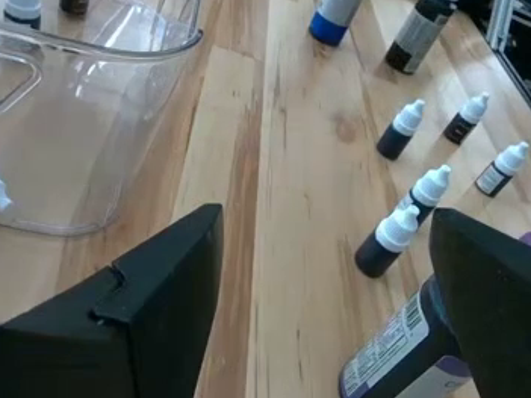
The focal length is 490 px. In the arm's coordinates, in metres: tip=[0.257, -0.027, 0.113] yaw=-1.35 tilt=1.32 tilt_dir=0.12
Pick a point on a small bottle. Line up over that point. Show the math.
Small bottle: at (385, 245)
Going straight down, the gripper lands: below the picture
Error right in the picture: about 0.075 m
Error up in the picture: about 0.100 m
Picture right, in the arm's axes = (cos(yaw), sin(yaw)) = (cos(-1.35), sin(-1.35)) = (0.219, -0.976)
Picture up, in the arm's axes = (-sin(yaw), cos(yaw)) = (0.976, 0.219)
Move = error right * picture right + error up * picture up = 0.075 * (0.219, -0.976) + 0.100 * (0.976, 0.219) = (0.114, -0.051) m
New position = tip + move = (0.257, -0.027) + (0.114, -0.051) = (0.371, -0.078) m
Distance to move = sqrt(0.114^2 + (-0.051)^2) = 0.125 m
Lined up before the move (within 0.02 m)? 0.125 >= 0.02, so no
